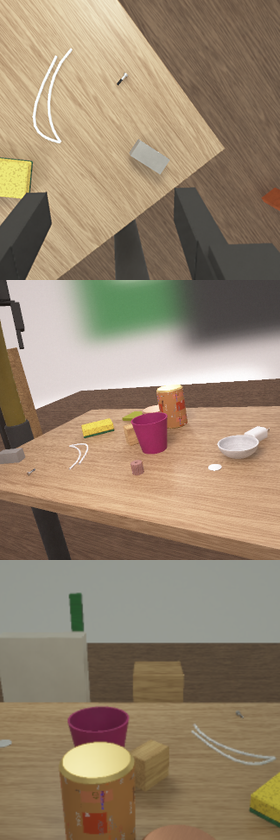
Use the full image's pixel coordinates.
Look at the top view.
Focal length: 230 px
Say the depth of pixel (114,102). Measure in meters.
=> 0.396 meters
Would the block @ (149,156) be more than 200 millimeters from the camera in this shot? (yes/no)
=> yes
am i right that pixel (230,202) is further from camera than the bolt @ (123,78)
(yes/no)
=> yes
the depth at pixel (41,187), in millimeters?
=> 395 millimeters
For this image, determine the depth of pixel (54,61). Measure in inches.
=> 14.6 inches
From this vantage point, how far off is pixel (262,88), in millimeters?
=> 1382 millimeters
